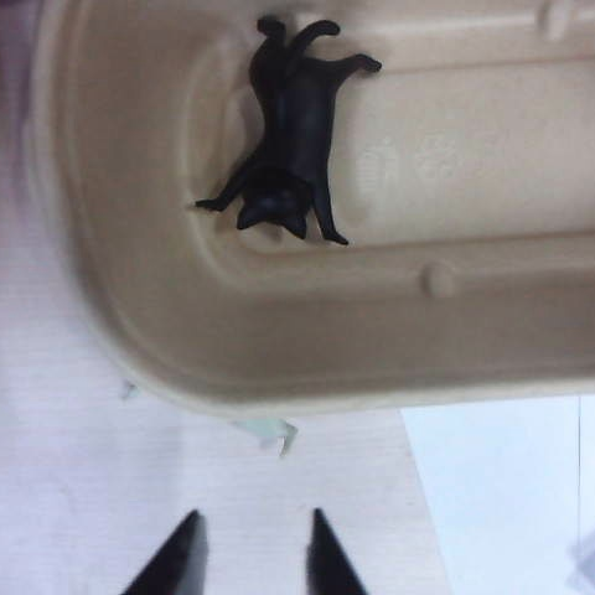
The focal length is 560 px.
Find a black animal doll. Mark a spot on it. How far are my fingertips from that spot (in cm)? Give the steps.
Where the fingertips would meet: at (260, 515), depth ≈ 9.6 cm
Black animal doll: at (283, 180), depth ≈ 15.5 cm
Ahead = object depth - fingertip depth = 15.5 - 9.6 = 5.9 cm
Right of the fingertips ≈ 0.1 cm
Down from the fingertips ≈ -6.9 cm
Total distance = sqrt(ahead^2 + right^2 + down^2) = sqrt(5.9^2 + 0.1^2 + (-6.9)^2) = 9.1 cm
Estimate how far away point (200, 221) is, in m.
0.17
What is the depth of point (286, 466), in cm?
18.7
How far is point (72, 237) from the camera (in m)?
0.12
